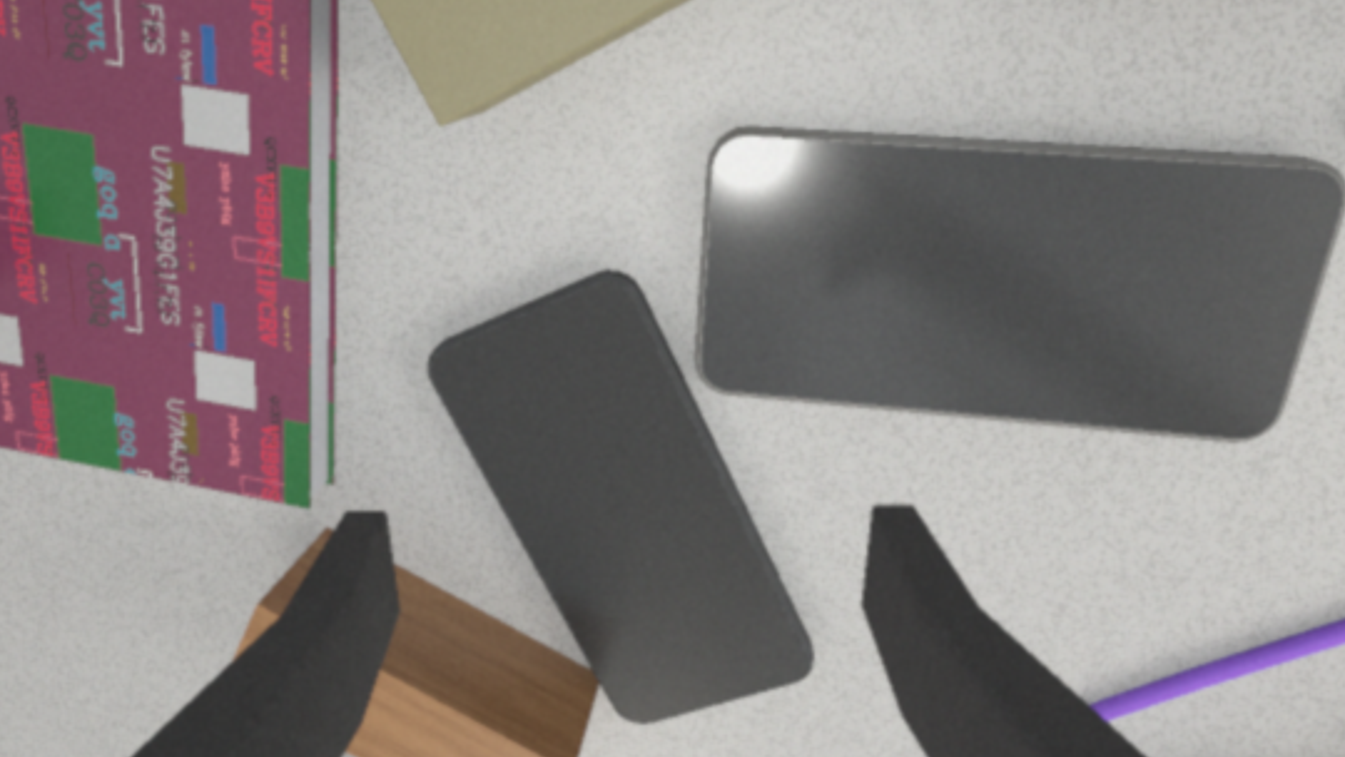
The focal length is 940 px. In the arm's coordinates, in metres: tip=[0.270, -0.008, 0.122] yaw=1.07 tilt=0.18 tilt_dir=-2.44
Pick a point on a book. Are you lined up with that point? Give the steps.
Book: pixel (98, 190)
Where the gripper would land: (695, 339)
Error right in the image ≈ -0.165 m
Error up in the image ≈ 0.043 m
Image right, in the arm's axes = (cos(yaw), sin(yaw)) = (cos(1.07), sin(1.07)) = (0.480, 0.877)
Image up, in the arm's axes = (-sin(yaw), cos(yaw)) = (-0.877, 0.480)
Move = error right × image right + error up × image up = -0.165 × (0.480, 0.877) + 0.043 × (-0.877, 0.480) = (-0.117, -0.124) m
New position = tip + move = (0.270, -0.008) + (-0.117, -0.124) = (0.153, -0.132) m
Distance to move = √((-0.117)² + (-0.124)²) = 0.170 m
Lined up (within 0.02 m)? 0.170 ≥ 0.02, so no
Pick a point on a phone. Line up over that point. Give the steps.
Phone: pixel (623, 499)
Where the gripper would land: (695, 339)
Error right in the image ≈ -0.020 m
Error up in the image ≈ -0.047 m
Image right, in the arm's axes = (cos(yaw), sin(yaw)) = (cos(1.07), sin(1.07)) = (0.480, 0.877)
Image up, in the arm's axes = (-sin(yaw), cos(yaw)) = (-0.877, 0.480)
Move = error right × image right + error up × image up = -0.020 × (0.480, 0.877) + (-0.047) × (-0.877, 0.480) = (0.032, -0.040) m
New position = tip + move = (0.270, -0.008) + (0.032, -0.040) = (0.302, -0.048) m
Distance to move = √(0.032² + (-0.040)²) = 0.051 m
Lined up to begin with (within 0.02 m)? 0.051 ≥ 0.02, so no
